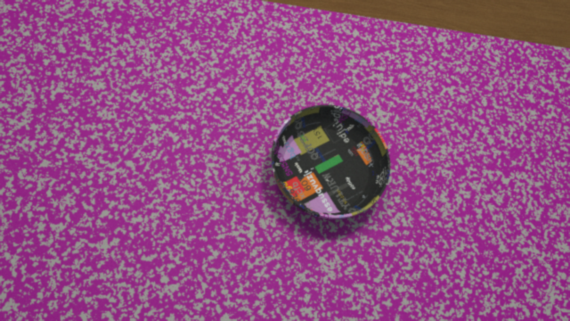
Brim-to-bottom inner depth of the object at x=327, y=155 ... 2.1 cm
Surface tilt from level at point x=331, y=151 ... 0°
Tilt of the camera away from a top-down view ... 23°
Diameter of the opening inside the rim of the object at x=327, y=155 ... 9.1 cm
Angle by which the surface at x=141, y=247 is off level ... 0°
